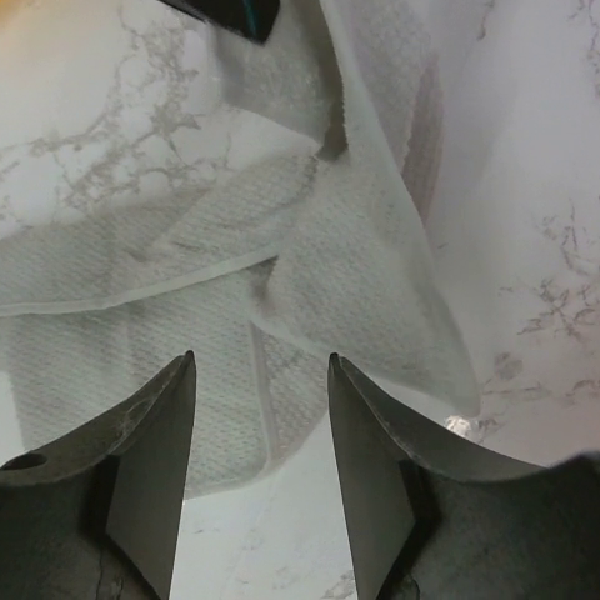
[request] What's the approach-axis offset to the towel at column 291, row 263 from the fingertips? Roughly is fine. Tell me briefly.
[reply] About 9 centimetres.
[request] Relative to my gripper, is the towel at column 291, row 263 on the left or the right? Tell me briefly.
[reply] The towel at column 291, row 263? right.
